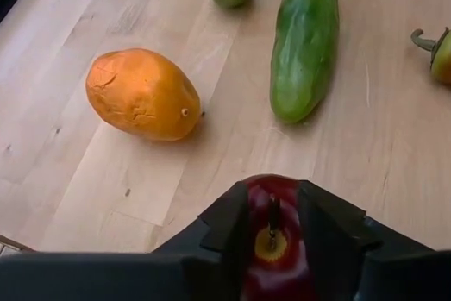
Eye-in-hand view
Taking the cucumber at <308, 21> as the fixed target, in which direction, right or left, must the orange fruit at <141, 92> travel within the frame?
right
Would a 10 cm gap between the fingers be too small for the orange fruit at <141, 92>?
no
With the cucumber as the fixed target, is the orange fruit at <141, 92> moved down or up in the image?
up
